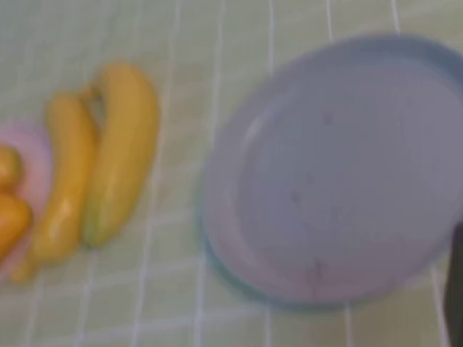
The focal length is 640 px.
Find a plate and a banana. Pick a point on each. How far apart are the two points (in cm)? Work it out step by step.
Plate: at (344, 175), depth ≈ 39.9 cm
Banana: at (128, 136), depth ≈ 49.2 cm
Offset in the image plane ≈ 15.6 cm
Depth offset = 49.2 − 39.9 = 9.3 cm
Distance = √(offset in the image plane² + depth offset²) = √(15.6² + 9.3²) = 18.2 cm
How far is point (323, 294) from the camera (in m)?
0.36
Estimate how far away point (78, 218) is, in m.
0.48
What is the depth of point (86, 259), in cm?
48.7
